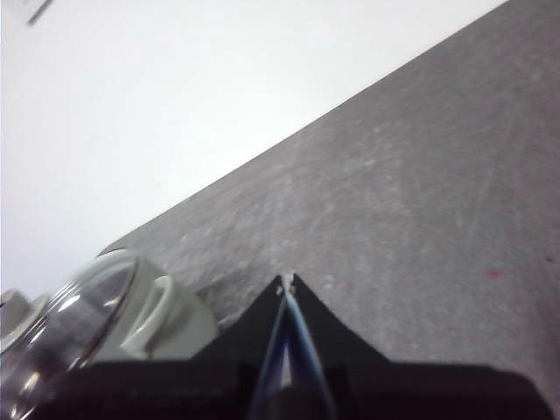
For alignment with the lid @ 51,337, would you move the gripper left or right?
left

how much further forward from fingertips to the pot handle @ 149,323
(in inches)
5.6in

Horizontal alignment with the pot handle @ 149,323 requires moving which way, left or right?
left

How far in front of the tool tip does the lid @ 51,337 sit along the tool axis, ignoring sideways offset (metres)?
0.239m

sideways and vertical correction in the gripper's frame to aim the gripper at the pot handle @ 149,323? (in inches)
left 4.2in, then down 4.9in

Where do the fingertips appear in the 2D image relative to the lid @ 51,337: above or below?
above

